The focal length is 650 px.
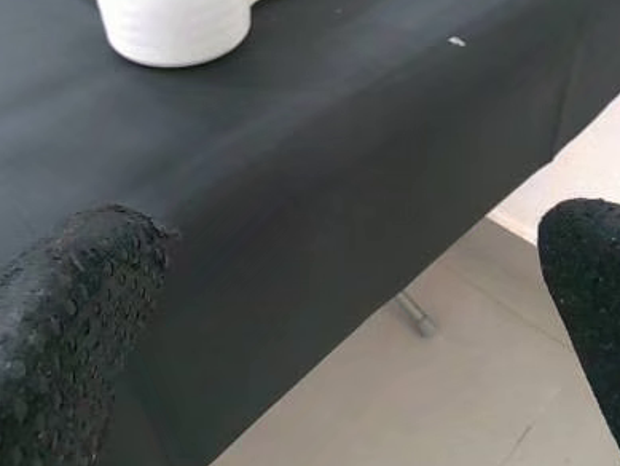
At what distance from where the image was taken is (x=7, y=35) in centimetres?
24.5

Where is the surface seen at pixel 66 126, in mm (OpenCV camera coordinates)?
(-78, -34, 205)

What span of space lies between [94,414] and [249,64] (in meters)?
0.168

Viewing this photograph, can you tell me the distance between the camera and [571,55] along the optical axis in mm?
281

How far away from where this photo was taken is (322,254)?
0.718 feet

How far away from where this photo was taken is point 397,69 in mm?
222

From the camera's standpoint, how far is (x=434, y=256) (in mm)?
278

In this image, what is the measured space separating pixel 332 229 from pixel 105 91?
0.295ft

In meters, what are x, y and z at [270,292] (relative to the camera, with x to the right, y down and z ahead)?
(-0.013, 0.019, 0.208)

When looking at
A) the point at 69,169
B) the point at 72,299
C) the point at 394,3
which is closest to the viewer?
the point at 72,299

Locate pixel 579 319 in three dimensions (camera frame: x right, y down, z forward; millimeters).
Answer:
(38, 12, 93)

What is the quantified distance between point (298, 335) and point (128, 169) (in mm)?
84

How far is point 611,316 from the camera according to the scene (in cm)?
8.5

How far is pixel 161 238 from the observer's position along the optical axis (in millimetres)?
102

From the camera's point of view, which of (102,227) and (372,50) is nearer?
(102,227)

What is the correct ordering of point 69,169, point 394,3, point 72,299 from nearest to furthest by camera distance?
point 72,299 → point 69,169 → point 394,3

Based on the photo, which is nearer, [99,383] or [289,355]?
[99,383]

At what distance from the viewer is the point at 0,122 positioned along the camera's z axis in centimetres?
20.8

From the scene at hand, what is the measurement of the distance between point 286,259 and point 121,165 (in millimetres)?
58

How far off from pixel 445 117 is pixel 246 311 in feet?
0.325

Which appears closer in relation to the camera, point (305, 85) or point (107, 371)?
point (107, 371)

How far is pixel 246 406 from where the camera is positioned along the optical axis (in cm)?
22.7

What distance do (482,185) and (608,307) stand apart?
198 mm
